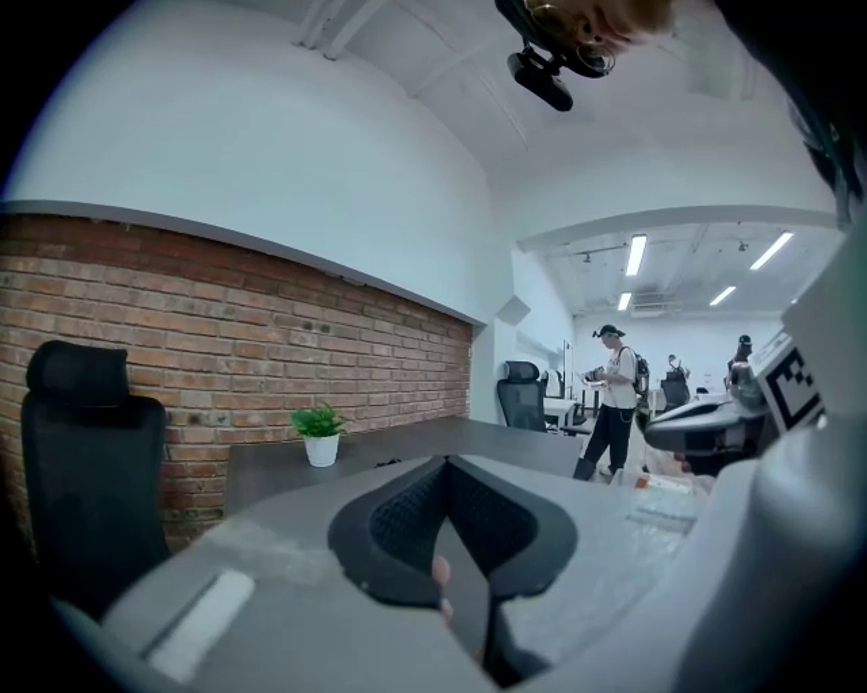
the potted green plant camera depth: 0.49 m
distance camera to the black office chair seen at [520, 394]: 1.39 m
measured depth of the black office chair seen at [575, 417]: 2.40 m
